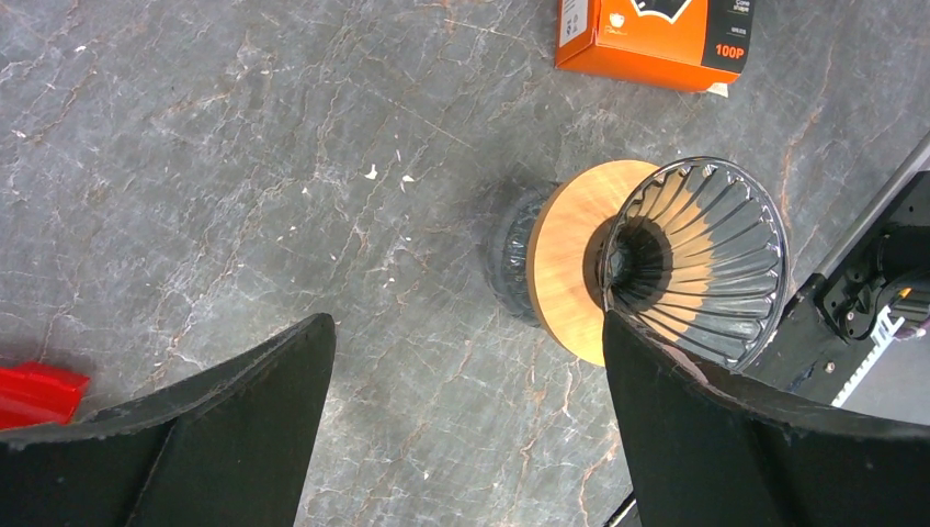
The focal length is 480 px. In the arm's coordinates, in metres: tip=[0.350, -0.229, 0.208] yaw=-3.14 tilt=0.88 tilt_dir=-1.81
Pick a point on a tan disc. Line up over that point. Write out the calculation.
Tan disc: pixel (582, 205)
Going straight down, the gripper lands at: (391, 280)
Error right in the picture ≈ 0.093 m
Error up in the picture ≈ 0.047 m
Picture right, in the arm's axes = (cos(yaw), sin(yaw)) = (cos(-3.14), sin(-3.14)) = (-1.000, -0.002)
Picture up, in the arm's axes = (-sin(yaw), cos(yaw)) = (0.002, -1.000)
Move = error right × picture right + error up × picture up = 0.093 × (-1.000, -0.002) + 0.047 × (0.002, -1.000) = (-0.093, -0.047) m
New position = tip + move = (0.350, -0.229) + (-0.093, -0.047) = (0.257, -0.276) m
Distance to move = √((-0.093)² + (-0.047)²) = 0.104 m
Already lined up (within 0.02 m)? 0.104 ≥ 0.02, so no
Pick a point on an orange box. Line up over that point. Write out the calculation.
Orange box: pixel (664, 43)
Going straight down, the gripper lands at: (391, 280)
Error right in the picture ≈ 0.182 m
Error up in the picture ≈ 0.165 m
Picture right, in the arm's axes = (cos(yaw), sin(yaw)) = (cos(-3.14), sin(-3.14)) = (-1.000, -0.002)
Picture up, in the arm's axes = (-sin(yaw), cos(yaw)) = (0.002, -1.000)
Move = error right × picture right + error up × picture up = 0.182 × (-1.000, -0.002) + 0.165 × (0.002, -1.000) = (-0.182, -0.165) m
New position = tip + move = (0.350, -0.229) + (-0.182, -0.165) = (0.168, -0.394) m
Distance to move = √((-0.182)² + (-0.165)²) = 0.246 m
Already lined up (within 0.02 m)? 0.246 ≥ 0.02, so no
